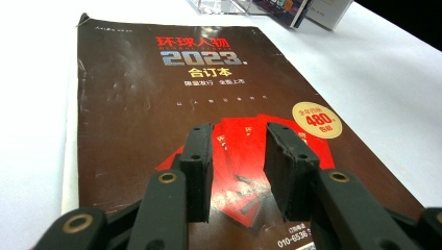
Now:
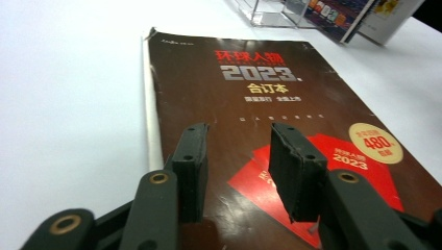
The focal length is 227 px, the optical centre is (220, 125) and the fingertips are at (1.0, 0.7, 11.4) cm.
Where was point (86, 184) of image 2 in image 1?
out of view
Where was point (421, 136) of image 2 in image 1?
[361, 112]
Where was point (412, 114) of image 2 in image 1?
[354, 91]
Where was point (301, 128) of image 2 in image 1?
[243, 109]
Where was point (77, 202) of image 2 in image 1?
out of view
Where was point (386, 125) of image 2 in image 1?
[329, 103]
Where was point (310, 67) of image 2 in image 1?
[257, 51]
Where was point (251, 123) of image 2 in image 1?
[188, 107]
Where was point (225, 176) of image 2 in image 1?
[155, 162]
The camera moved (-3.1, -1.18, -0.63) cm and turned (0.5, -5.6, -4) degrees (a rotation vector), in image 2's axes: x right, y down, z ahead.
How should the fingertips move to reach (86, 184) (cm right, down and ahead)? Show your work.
In image 1: out of view, so can't triangulate
Depth ≈ 12.6 cm
Right of the camera ≈ -7.6 cm
Down from the camera ≈ 3.4 cm
Offset = (right, down, depth) − fingertips = (-7.6, 3.4, 12.6) − (1.0, 0.7, 11.4) = (-8.6, 2.7, 1.2) cm
Would the fingertips close on that exact spot? no
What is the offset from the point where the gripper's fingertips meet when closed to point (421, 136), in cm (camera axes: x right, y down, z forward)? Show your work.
In image 1: (361, 112)
Lens distortion: small
With the camera's turn undone = (361, 112) rotated by (-0.5, 5.6, 4) degrees = (394, 125)
Parallax in x = 394 − 421 = -27 px
Pixels from centre = 394 − 220 = 174 px
Depth = (focal length × move right − pixels from centre × move ahead) ÷ parallax = (227 × (-3.1) − 174 × (-0.63)) ÷ (-27) = (-703.7 − (-109.62)) ÷ (-27) = -594.08 ÷ (-27) = 22.0 cm
Right of the camera ≈ 19.7 cm
Down from the camera ≈ 1.2 cm
Offset = (right, down, depth) − fingertips = (19.7, 1.2, 22.0) − (1.0, 0.7, 11.4) = (18.7, 0.5, 10.6) cm
Would the fingertips close on that exact spot? no
